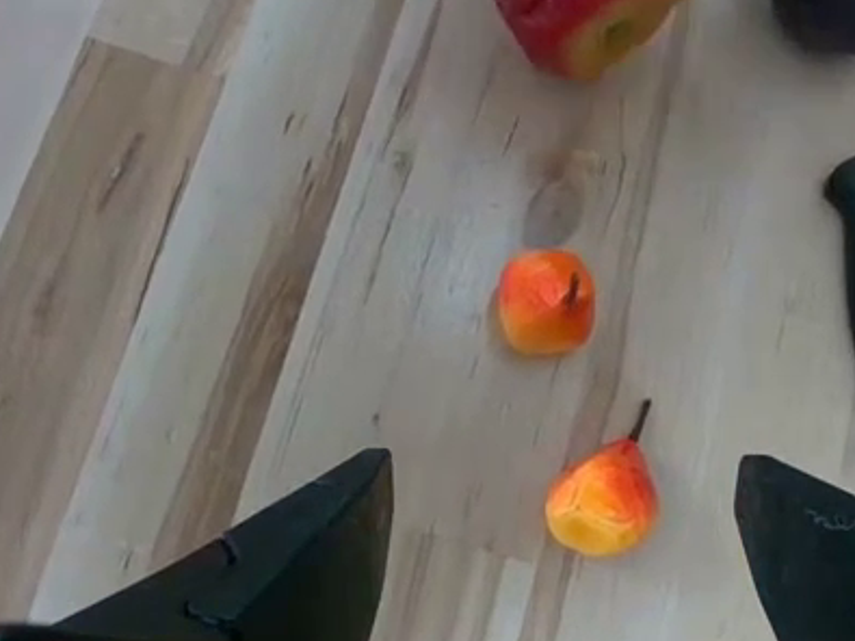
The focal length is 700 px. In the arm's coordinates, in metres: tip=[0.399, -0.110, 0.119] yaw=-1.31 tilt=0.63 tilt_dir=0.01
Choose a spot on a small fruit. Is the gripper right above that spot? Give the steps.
Small fruit: pixel (546, 297)
Spot straight below the gripper: (474, 525)
Offset right in the image ≈ 0.015 m
Offset up in the image ≈ 0.059 m
Image right, in the arm's axes = (cos(yaw), sin(yaw)) = (cos(-1.31), sin(-1.31)) = (0.258, -0.966)
Image up, in the arm's axes = (-sin(yaw), cos(yaw)) = (0.966, 0.258)
Move = offset right × image right + offset up × image up = 0.015 × (0.258, -0.966) + 0.059 × (0.966, 0.258) = (0.061, 0.001) m
Target = tip + move = (0.399, -0.110) + (0.061, 0.001) = (0.460, -0.109) m
Distance to move = √(0.061² + 0.001²) = 0.061 m
Lined up (within 0.02 m)? 0.061 ≥ 0.02, so no
